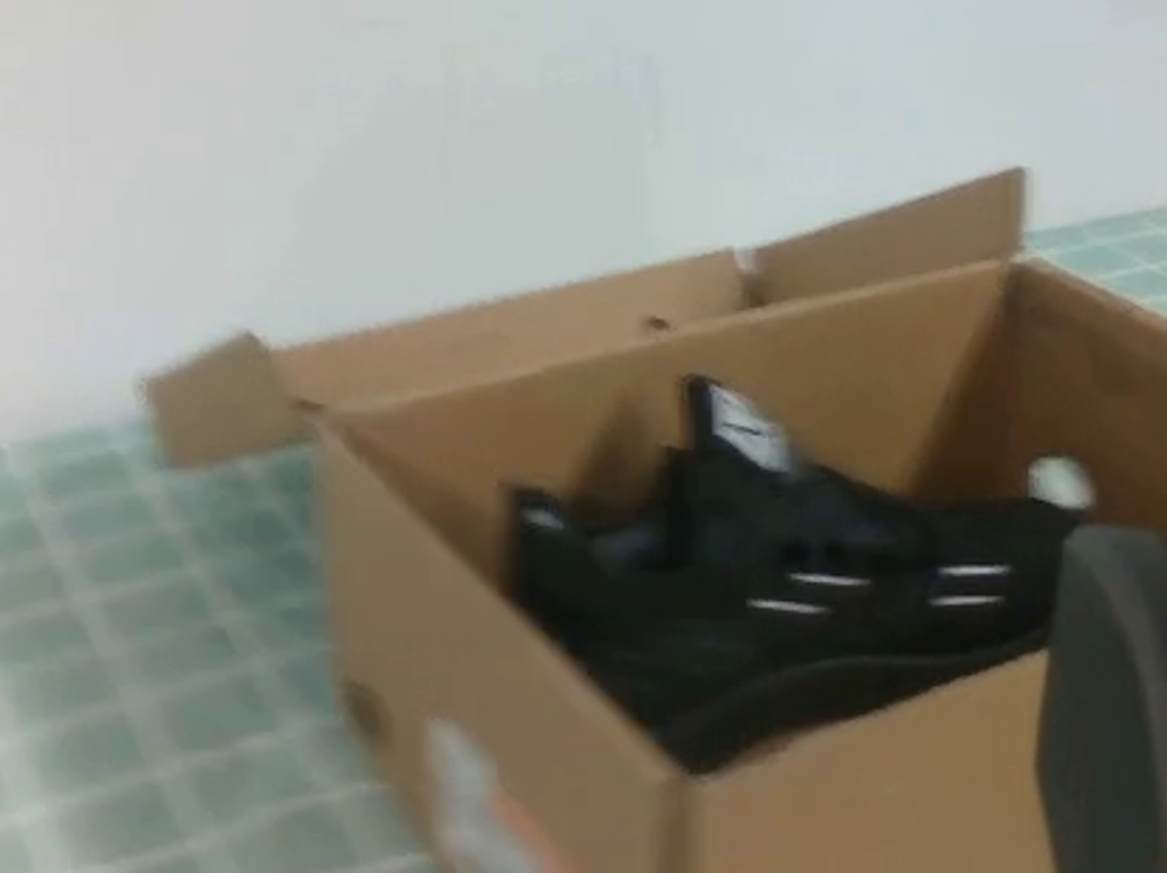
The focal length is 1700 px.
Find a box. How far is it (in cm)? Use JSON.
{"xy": [244, 396], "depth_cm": 62.0}
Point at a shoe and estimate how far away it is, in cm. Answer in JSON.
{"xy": [758, 614], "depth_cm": 55.6}
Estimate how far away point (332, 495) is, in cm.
55.6
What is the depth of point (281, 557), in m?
0.711
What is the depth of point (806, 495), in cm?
58.6
